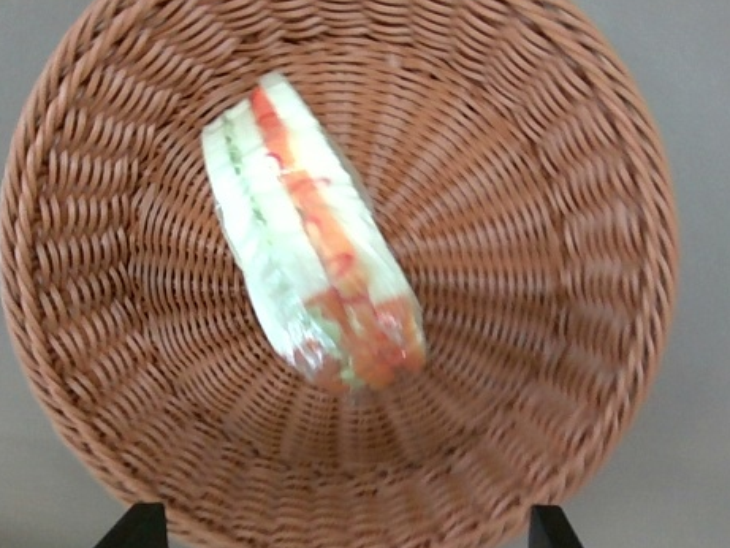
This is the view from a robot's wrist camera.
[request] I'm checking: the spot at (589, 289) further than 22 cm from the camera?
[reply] yes
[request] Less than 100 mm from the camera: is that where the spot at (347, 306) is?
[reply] no
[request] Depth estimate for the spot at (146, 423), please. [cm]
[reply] about 30.1 cm
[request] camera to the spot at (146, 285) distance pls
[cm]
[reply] about 31.2 cm
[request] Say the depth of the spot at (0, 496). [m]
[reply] about 0.350 m
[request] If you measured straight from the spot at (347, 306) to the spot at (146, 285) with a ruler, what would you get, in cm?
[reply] about 13.1 cm
